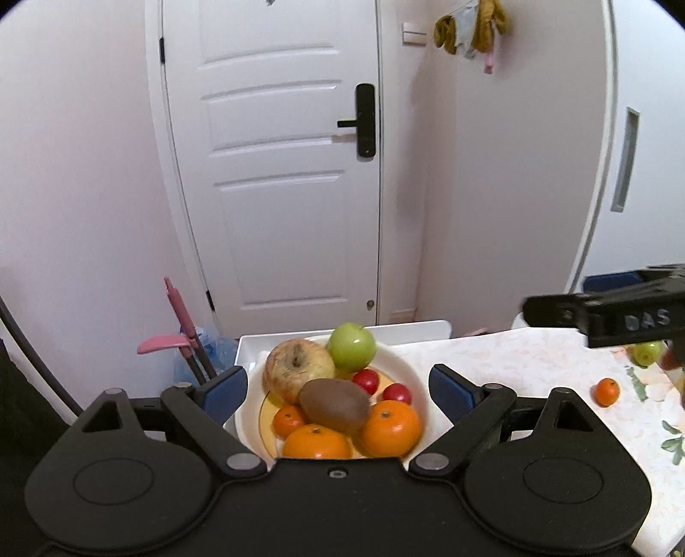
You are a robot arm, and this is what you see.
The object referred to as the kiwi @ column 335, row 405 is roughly 6.5 cm long.
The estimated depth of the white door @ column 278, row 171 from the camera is 108.6 cm.
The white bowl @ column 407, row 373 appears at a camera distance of 34.2 cm.
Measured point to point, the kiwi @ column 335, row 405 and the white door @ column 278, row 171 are 101.3 cm apart.
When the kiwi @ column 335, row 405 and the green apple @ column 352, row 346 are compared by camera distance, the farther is the green apple.
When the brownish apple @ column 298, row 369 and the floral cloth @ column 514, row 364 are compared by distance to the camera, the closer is the brownish apple.
